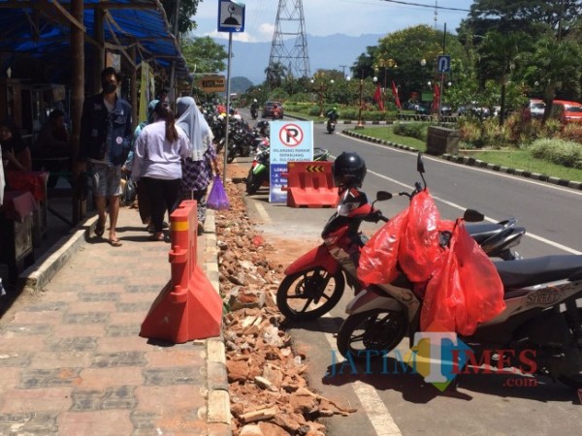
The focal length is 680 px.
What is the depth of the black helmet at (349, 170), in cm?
557.8
